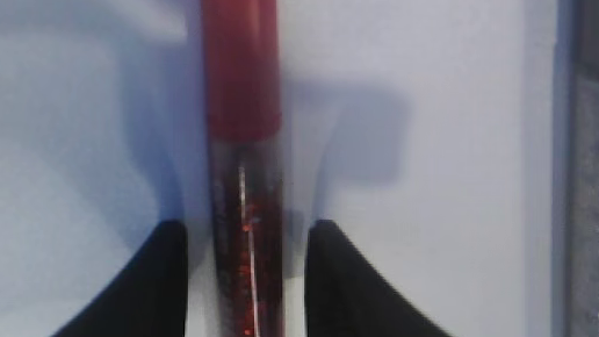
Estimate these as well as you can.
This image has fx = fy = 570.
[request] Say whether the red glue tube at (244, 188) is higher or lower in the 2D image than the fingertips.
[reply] higher
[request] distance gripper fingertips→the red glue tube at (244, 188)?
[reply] 2.5 centimeters
